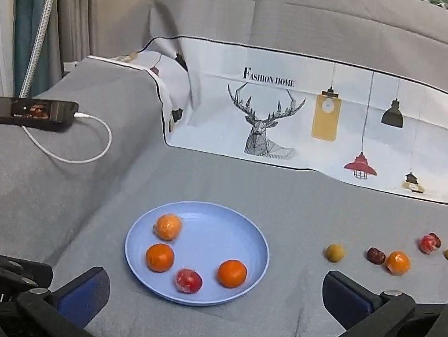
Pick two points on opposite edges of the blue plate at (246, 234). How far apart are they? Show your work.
Real size ≈ 19.9 cm
Edges: (124, 254), (269, 254)
Size in the image = 269 − 124 = 145 px
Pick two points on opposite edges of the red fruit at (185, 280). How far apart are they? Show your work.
Real size ≈ 3.6 cm
Edges: (175, 275), (201, 288)
Size in the image = √((201 − 175)² + (288 − 275)²) = 29 px
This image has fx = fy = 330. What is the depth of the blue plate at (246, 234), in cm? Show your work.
Depth = focal length × real size / size in the image = 330 × 19.9 / 145 = 45.3 cm
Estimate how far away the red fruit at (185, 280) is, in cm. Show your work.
Depth = focal length × real size / size in the image = 330 × 3.6 / 29 = 41.0 cm
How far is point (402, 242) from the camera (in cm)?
52.3
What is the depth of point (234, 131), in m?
0.78
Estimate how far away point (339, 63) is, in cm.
71.5
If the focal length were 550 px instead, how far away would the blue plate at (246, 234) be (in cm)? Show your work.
Depth = focal length × real size / size in the image = 550 × 19.9 / 145 = 75.5 cm
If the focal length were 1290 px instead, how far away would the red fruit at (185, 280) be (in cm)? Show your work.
Depth = focal length × real size / size in the image = 1290 × 3.6 / 29 = 160.1 cm
